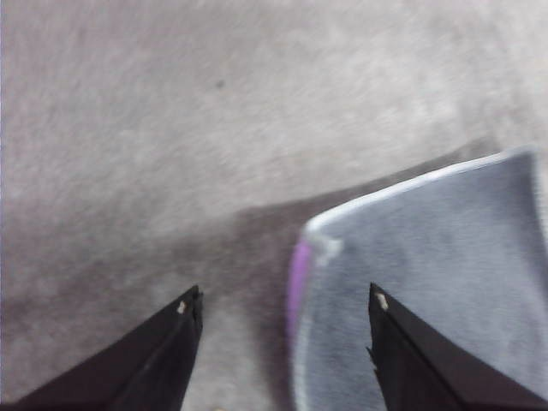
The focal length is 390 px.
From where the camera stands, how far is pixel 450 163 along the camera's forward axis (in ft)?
0.847

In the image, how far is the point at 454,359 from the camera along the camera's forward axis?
84 millimetres

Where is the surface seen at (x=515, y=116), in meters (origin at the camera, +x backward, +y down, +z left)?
(-0.324, -0.073, -0.190)

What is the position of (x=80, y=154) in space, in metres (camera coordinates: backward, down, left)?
(-0.139, -0.018, 0.073)

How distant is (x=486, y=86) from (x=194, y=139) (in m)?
0.256

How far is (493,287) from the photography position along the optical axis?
24.7cm

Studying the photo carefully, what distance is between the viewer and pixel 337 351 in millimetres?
174

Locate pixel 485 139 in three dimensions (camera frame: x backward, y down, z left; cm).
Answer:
(-28.9, -4.9, -14.7)

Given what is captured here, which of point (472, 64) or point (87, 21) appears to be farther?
point (472, 64)

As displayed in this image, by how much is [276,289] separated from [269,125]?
78 mm

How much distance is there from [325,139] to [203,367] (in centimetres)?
12.4

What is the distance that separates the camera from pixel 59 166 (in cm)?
13.4

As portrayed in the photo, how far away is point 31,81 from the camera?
137mm

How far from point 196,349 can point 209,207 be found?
0.198 ft

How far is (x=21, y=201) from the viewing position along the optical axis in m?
0.126

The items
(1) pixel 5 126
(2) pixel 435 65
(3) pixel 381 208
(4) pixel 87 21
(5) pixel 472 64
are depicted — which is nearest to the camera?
(1) pixel 5 126

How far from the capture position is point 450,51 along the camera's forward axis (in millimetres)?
296

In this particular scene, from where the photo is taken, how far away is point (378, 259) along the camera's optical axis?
0.201 metres

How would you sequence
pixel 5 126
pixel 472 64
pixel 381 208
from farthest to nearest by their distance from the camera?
pixel 472 64 → pixel 381 208 → pixel 5 126

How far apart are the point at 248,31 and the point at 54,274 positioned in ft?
0.463

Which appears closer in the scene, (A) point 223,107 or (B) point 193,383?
(B) point 193,383

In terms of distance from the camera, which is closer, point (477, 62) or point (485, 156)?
point (485, 156)
